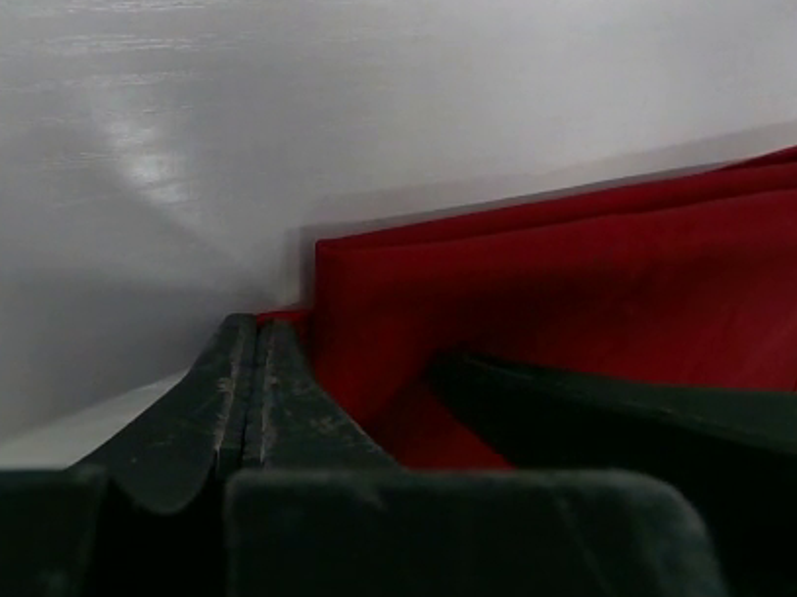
[request] The gripper must shift which way to line up with the red fabric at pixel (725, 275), left or right?
[reply] right
[request] How much does the wrist need to advance for the fingertips to be even with the red fabric? [cm] Number only.
[reply] 4.7
